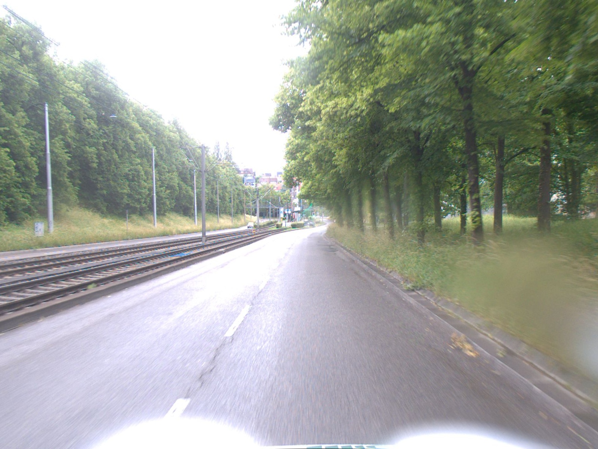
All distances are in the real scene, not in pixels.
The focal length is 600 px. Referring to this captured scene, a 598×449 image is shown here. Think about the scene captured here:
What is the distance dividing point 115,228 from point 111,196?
543 cm

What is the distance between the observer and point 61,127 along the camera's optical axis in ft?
174

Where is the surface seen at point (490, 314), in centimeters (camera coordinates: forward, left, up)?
(827, -265, -118)

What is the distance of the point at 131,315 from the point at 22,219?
39.3 meters

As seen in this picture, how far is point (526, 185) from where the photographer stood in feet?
115

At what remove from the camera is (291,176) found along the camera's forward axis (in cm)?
4666

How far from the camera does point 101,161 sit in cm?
6625

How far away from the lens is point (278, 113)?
23806 mm

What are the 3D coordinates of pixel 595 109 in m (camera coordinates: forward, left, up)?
(19.87, -9.97, 3.69)

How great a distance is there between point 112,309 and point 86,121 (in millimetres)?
55649

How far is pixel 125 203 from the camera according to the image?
69.5 m

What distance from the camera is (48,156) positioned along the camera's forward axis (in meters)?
46.9

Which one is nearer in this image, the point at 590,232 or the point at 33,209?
the point at 590,232

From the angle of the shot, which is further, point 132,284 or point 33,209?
point 33,209

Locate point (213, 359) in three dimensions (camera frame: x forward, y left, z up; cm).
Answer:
(686, 96, -145)

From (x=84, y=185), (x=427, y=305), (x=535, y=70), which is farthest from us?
(x=84, y=185)

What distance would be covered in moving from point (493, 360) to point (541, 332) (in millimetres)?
683

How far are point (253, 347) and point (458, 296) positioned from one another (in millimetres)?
4288

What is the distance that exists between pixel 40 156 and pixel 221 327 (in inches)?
1871

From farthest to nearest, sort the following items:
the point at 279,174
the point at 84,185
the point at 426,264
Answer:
the point at 84,185 → the point at 279,174 → the point at 426,264

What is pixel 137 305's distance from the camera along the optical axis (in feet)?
37.0

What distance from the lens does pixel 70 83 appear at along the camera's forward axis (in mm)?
61841

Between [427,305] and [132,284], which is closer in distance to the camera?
[427,305]
